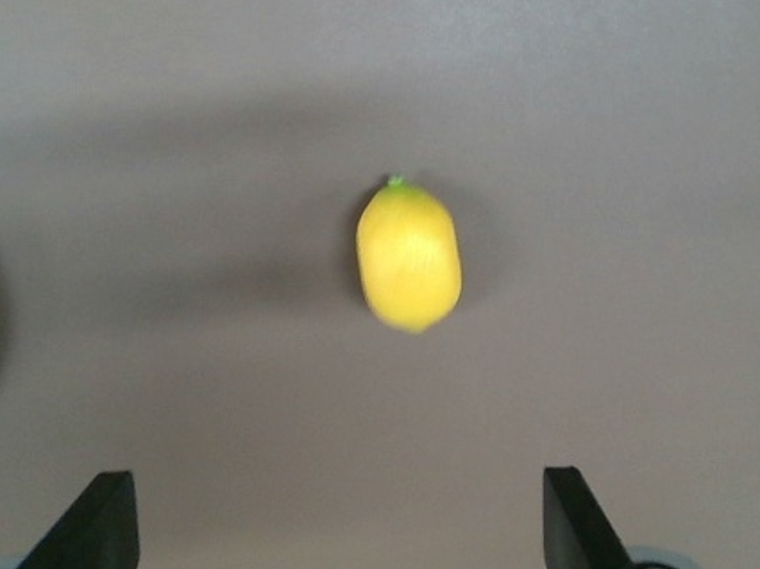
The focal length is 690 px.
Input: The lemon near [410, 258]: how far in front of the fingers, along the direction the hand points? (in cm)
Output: 23.7 cm.
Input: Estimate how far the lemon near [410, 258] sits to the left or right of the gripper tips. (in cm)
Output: 2.6 cm to the right.
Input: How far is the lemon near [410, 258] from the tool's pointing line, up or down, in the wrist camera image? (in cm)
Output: 1.4 cm up.
